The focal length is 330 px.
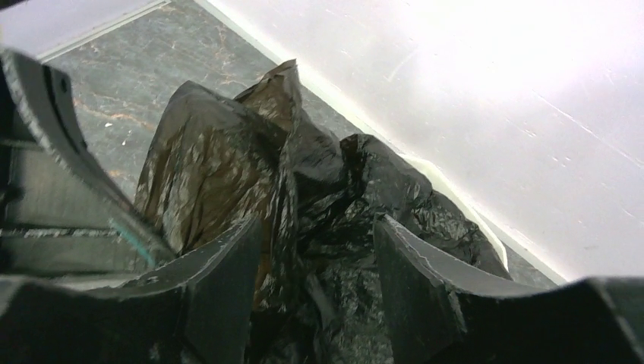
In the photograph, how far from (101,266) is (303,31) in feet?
1.832

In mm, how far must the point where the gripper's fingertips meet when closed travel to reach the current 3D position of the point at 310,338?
76

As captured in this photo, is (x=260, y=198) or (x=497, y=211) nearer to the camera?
(x=260, y=198)

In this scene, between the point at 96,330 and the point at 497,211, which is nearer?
the point at 96,330

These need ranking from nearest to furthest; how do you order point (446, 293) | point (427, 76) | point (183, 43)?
point (446, 293), point (427, 76), point (183, 43)

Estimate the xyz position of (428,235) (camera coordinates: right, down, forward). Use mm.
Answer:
(77, 37, 234)

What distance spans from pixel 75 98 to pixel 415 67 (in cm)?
57.9

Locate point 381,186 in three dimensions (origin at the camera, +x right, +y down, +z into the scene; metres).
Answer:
(0.042, 0.003, 0.227)

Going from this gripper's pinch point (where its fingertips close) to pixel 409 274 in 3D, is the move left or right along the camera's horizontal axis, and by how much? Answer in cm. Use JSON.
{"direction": "right", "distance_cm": 2.7}

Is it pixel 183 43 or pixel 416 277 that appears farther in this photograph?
pixel 183 43

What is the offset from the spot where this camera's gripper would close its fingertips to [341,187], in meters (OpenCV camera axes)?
(0.016, -0.014, 0.069)

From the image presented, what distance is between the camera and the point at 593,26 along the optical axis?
1.116 ft

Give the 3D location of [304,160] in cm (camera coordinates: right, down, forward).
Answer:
(-1.0, -1.4, 19.8)

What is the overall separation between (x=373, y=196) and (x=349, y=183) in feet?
0.059

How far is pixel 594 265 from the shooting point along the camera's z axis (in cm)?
52.7

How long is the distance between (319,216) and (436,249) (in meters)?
0.121

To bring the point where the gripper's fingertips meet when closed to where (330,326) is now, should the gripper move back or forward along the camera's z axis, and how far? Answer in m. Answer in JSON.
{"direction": "forward", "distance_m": 0.034}

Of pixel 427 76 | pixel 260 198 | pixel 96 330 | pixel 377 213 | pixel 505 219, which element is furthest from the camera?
pixel 505 219

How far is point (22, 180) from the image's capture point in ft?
0.476

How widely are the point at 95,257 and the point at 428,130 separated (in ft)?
1.716

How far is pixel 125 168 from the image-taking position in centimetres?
52.7

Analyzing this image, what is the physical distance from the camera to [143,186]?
0.594ft

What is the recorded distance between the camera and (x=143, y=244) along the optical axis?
0.167m

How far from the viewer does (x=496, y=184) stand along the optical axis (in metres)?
0.550

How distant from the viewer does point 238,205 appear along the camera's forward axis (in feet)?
0.600

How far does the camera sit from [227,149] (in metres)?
0.181
